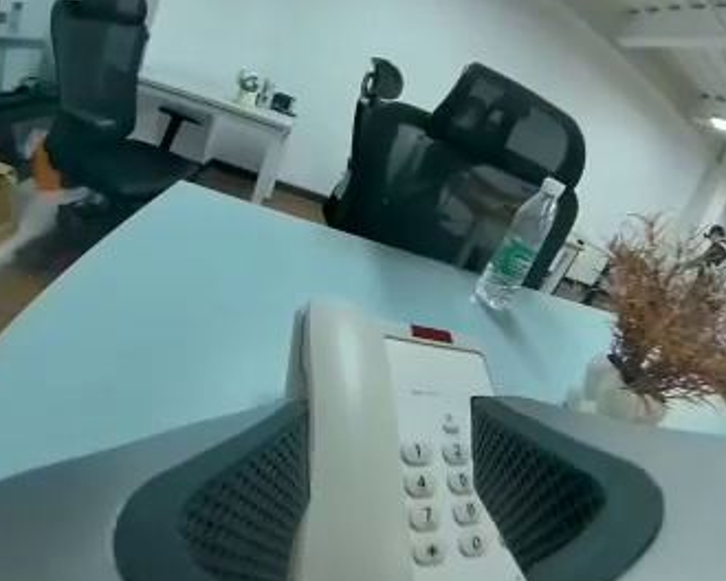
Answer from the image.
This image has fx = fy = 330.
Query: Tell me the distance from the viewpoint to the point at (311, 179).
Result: About 2443mm
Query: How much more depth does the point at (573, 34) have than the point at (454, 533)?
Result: About 1866mm
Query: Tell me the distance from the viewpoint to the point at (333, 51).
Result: About 1992mm
